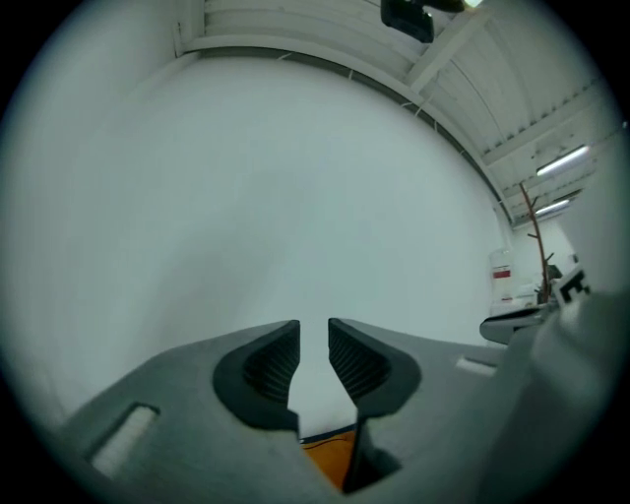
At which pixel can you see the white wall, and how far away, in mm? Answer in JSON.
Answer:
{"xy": [294, 196], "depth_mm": 418}

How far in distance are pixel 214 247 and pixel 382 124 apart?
42.30 inches

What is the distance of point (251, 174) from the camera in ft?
1.274

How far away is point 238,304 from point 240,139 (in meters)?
0.512

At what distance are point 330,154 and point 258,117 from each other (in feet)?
1.052

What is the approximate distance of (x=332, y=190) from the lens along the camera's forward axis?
46.6 centimetres

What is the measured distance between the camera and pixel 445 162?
921mm

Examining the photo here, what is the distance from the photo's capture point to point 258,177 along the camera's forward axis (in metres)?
0.394

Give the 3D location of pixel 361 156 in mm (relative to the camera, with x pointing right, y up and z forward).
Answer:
(192, 397, 559)

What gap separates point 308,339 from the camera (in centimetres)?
34.8

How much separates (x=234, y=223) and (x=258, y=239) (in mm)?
74

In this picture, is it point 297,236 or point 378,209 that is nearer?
point 297,236

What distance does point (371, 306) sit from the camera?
0.423 metres

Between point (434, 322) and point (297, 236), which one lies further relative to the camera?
point (434, 322)

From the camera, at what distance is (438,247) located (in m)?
0.602

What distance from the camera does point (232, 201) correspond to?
35.6 cm

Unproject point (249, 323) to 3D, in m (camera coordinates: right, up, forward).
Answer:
(-0.157, -0.174, 0.312)

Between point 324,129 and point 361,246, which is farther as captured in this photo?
point 324,129
